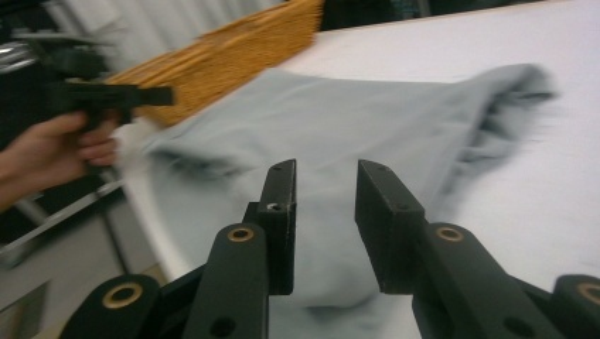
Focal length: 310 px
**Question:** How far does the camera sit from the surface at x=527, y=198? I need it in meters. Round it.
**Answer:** 0.16

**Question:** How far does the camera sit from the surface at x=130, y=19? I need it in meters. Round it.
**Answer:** 1.63

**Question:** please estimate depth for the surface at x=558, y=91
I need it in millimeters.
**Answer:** 224

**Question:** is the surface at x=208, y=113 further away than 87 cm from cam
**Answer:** Nope.

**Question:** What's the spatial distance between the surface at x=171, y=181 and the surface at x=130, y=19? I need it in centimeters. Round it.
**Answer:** 172

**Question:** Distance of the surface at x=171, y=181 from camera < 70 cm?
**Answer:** Yep.

